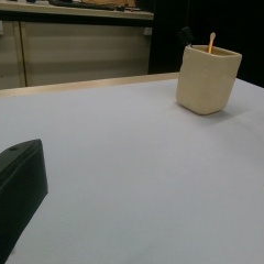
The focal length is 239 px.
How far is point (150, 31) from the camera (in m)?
1.84
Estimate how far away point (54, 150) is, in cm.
29.6
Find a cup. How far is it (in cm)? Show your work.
Location: (207, 78)
Endpoints: (179, 74), (231, 85)
Span in the image = sqrt((231 - 179)^2 + (85 - 74)^2) = 53 px
Real span: about 9.4 cm
Distance = focal length * real span / span in the image = 239 * 9.4 / 53 = 42.4 cm
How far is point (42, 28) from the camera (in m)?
1.38
